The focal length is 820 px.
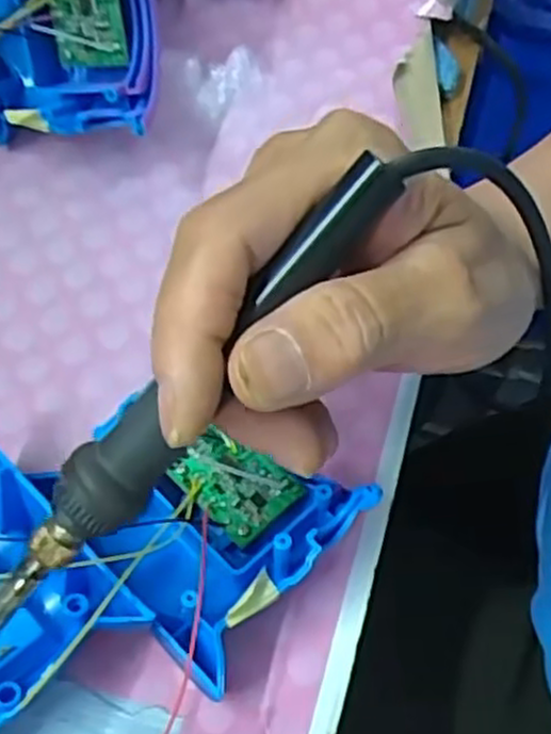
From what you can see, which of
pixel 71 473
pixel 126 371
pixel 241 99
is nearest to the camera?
pixel 71 473

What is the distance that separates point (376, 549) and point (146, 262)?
0.149m

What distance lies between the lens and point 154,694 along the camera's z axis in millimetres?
256

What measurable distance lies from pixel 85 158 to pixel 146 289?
70 mm

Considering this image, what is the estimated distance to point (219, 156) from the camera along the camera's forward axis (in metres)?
0.366

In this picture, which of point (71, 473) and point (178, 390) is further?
point (71, 473)

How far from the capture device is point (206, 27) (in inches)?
15.98

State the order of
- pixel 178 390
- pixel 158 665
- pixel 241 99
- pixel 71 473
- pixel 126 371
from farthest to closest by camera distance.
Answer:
pixel 241 99
pixel 126 371
pixel 158 665
pixel 71 473
pixel 178 390

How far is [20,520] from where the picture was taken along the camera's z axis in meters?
0.272

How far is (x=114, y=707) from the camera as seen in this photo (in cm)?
25.2

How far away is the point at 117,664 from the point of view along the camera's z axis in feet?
0.854

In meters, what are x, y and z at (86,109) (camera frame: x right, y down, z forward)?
(-0.074, -0.101, 0.336)

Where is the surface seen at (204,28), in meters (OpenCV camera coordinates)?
(-0.033, -0.159, 0.405)

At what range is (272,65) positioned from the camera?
0.393 meters

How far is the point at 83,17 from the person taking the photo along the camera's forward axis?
327 mm

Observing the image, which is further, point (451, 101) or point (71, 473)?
point (451, 101)

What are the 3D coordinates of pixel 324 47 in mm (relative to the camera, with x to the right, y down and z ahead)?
(23, -147, 396)

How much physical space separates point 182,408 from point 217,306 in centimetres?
2.4

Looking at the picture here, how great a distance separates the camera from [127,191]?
0.355 meters

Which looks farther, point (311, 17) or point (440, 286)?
point (311, 17)

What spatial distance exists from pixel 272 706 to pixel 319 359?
0.431ft

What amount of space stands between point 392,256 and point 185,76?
0.222 metres

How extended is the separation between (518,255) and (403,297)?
0.208 ft
